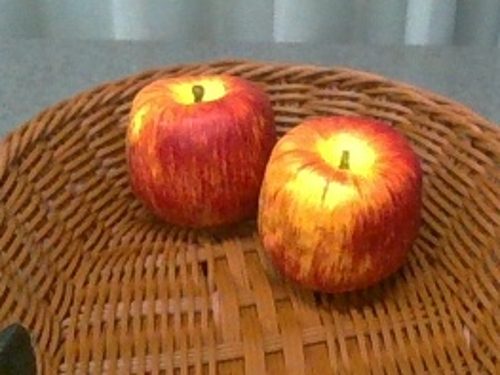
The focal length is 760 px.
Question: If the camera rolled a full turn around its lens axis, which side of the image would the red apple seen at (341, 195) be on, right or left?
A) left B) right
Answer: B)

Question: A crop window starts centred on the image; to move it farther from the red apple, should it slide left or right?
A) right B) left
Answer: B)

